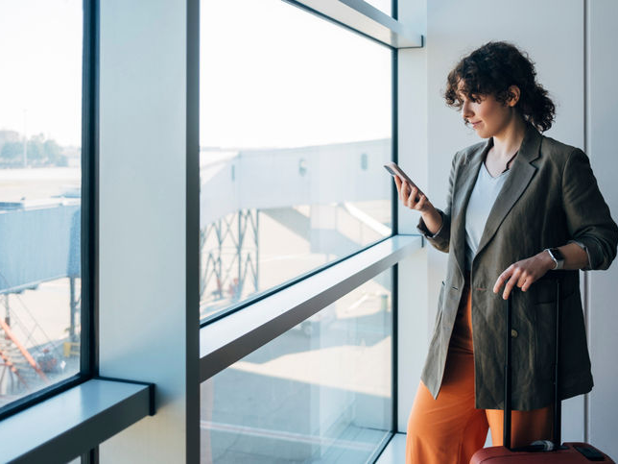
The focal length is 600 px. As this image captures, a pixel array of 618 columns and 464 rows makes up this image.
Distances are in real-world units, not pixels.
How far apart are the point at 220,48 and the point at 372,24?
1078 millimetres

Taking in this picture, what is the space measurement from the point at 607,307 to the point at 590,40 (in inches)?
47.3

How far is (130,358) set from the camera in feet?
4.01

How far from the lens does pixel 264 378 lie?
190 cm

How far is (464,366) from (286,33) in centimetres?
122

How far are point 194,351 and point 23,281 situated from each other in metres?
0.34

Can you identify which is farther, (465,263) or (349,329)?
(349,329)

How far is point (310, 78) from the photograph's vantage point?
2211mm

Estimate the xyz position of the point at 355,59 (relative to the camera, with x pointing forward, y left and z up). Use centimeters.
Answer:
(267, -21, 77)

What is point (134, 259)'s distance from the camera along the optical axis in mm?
1215

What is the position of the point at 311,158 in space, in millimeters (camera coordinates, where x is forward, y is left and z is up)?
(2270, -9, 279)

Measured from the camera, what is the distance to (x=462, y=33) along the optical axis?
2.91m

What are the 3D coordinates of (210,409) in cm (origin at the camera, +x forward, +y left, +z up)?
(162, 26, -48)

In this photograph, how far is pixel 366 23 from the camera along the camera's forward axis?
8.15ft

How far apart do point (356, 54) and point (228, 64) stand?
1139mm

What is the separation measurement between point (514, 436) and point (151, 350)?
1095 millimetres

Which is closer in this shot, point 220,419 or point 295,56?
point 220,419

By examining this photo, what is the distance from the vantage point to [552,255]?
1570mm

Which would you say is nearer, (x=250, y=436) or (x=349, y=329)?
(x=250, y=436)

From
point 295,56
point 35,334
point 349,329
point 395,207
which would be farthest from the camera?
point 395,207

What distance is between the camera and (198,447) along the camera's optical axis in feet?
4.06

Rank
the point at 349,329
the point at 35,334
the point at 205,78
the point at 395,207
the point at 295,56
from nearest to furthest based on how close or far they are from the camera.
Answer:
the point at 35,334
the point at 205,78
the point at 295,56
the point at 349,329
the point at 395,207

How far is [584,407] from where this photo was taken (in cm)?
280
